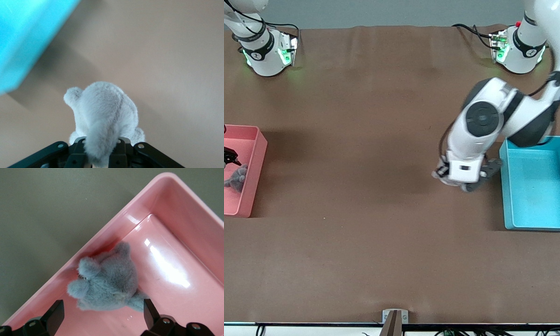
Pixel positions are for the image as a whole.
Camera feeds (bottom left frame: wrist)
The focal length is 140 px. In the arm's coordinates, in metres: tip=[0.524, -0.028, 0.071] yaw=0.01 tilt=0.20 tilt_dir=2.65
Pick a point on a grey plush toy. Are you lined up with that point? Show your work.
Grey plush toy: at (108, 281)
Spot straight below the gripper: (104, 301)
Error right in the image: about 0.006 m
Error up in the image: about 0.025 m
Image right, in the arm's axes = (cos(yaw), sin(yaw)) = (cos(0.01), sin(0.01)) = (1.000, 0.010)
Image up, in the arm's axes = (-sin(yaw), cos(yaw)) = (-0.010, 1.000)
Move = error right * image right + error up * image up = 0.006 * (1.000, 0.010) + 0.025 * (-0.010, 1.000) = (0.006, 0.025) m
Goal = tip + move = (0.524, -0.028) + (0.006, 0.025) = (0.530, -0.003) m
Distance to move = sqrt(0.006^2 + 0.025^2) = 0.026 m
Lined up (within 0.02 m)? 0.026 >= 0.02, so no
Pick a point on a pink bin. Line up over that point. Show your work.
Pink bin: at (175, 249)
Spot straight below the gripper: (104, 301)
Error right in the image: about 0.102 m
Error up in the image: about 0.063 m
Image right, in the arm's axes = (cos(yaw), sin(yaw)) = (cos(0.01), sin(0.01)) = (1.000, 0.010)
Image up, in the arm's axes = (-sin(yaw), cos(yaw)) = (-0.010, 1.000)
Move = error right * image right + error up * image up = 0.102 * (1.000, 0.010) + 0.063 * (-0.010, 1.000) = (0.101, 0.064) m
Goal = tip + move = (0.524, -0.028) + (0.101, 0.064) = (0.625, 0.036) m
Distance to move = sqrt(0.101^2 + 0.064^2) = 0.120 m
Already lined up (within 0.02 m)? 0.120 >= 0.02, so no
